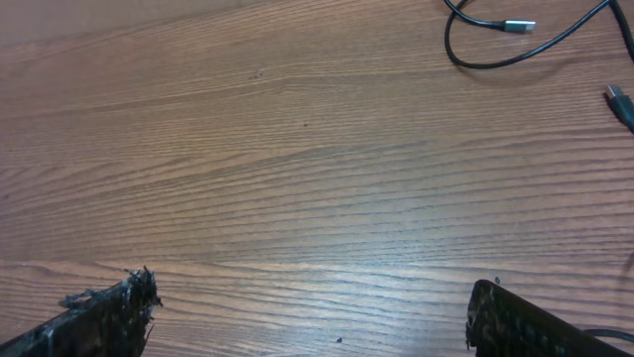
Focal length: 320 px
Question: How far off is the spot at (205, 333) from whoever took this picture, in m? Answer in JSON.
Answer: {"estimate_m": 0.281}

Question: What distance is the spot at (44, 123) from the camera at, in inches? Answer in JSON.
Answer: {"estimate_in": 17.8}

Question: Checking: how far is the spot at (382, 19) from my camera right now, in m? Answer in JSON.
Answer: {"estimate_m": 0.407}

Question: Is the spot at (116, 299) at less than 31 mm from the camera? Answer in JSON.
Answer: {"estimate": false}

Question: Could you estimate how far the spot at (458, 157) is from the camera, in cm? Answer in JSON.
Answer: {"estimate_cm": 30.6}

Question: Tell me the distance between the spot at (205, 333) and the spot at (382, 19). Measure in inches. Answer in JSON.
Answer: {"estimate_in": 15.9}

